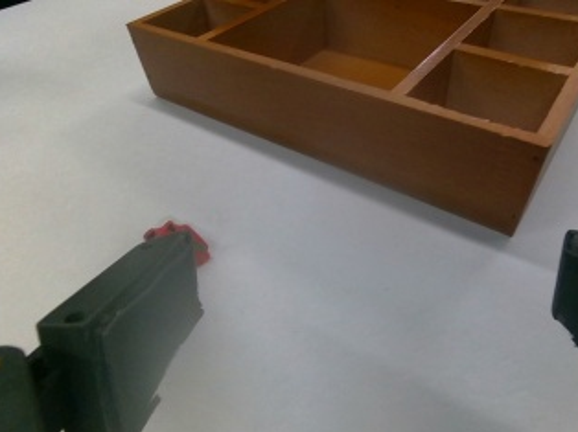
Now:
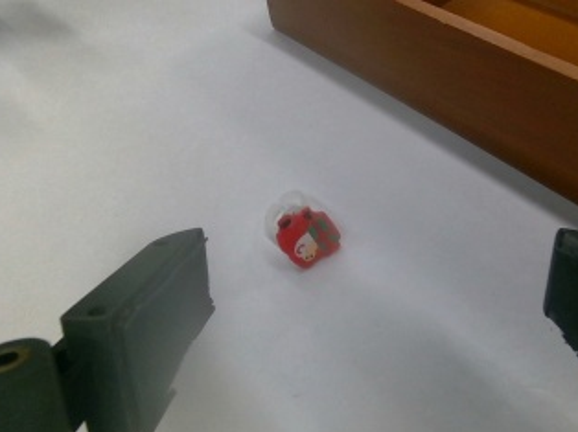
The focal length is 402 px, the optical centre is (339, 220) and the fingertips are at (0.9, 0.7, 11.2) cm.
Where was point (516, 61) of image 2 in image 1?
[326, 88]
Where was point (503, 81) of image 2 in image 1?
[324, 106]
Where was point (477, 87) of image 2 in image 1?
[310, 114]
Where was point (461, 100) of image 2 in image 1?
[303, 127]
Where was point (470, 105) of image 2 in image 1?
[310, 130]
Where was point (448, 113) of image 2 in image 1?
[297, 140]
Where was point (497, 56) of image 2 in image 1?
[314, 86]
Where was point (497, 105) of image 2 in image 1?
[327, 125]
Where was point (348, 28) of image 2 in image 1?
[211, 85]
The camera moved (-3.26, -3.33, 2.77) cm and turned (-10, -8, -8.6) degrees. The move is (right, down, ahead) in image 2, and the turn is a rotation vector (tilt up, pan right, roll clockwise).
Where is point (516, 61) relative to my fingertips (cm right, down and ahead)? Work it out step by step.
Same point in image 1: (326, 88)
Lens distortion: small
Without the rotation = (326, 88) rotated by (10, 8, 8.6) degrees = (411, 7)
Shift in x = 411 − 516 = -105 px
Pixels from centre = 411 − 339 = 72 px
Depth = (focal length × move right − pixels from centre × move ahead) / shift = (402 × (-3.26) − 72 × 2.77) / (-105) = (-1310.52 − 199.44) / (-105) = -1509.96 / (-105) = 14.4 cm
Right of the camera = (x − centre x) × depth / focal length = (516 − 339) × 14.4 / 402 = 6.3 cm
Down from the camera = (y − centre y) × depth / focal length = (61 − 220) × 14.4 / 402 = -5.7 cm
Offset = (right, down, depth) − fingertips = (6.3, -5.7, 14.4) − (0.9, 0.7, 11.2) = (5.4, -6.4, 3.2) cm
If I closed now, would that point be between the fingertips? no
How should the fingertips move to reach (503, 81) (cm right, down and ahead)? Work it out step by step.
Same point in image 1: (324, 106)
Lens distortion: small
Without the rotation = (324, 106) rotated by (10, 8, 8.6) degrees = (405, 28)
Shift in x = 405 − 503 = -98 px
Pixels from centre = 405 − 339 = 66 px
Depth = (focal length × move right − pixels from centre × move ahead) / shift = (402 × (-3.26) − 66 × 2.77) / (-98) = (-1310.52 − 182.82) / (-98) = -1493.34 / (-98) = 15.2 cm
Right of the camera = (x − centre x) × depth / focal length = (503 − 339) × 15.2 / 402 = 6.2 cm
Down from the camera = (y − centre y) × depth / focal length = (81 − 220) × 15.2 / 402 = -5.3 cm
Offset = (right, down, depth) − fingertips = (6.2, -5.3, 15.2) − (0.9, 0.7, 11.2) = (5.3, -6.0, 4.0) cm
If I closed now, would that point be between the fingertips? no
